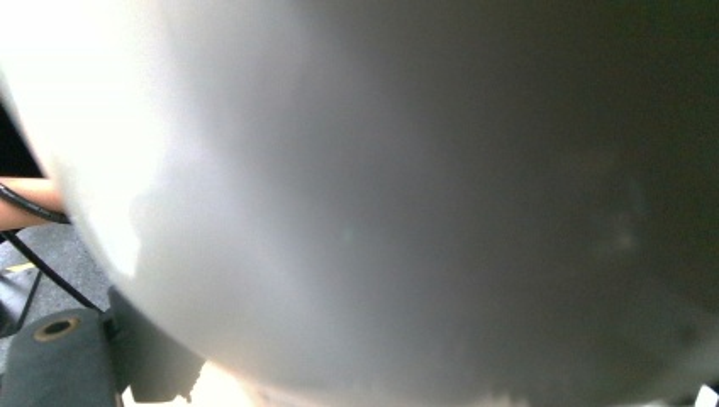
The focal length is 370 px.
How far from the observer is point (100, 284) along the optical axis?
1.344 m

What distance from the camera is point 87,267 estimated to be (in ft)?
4.641
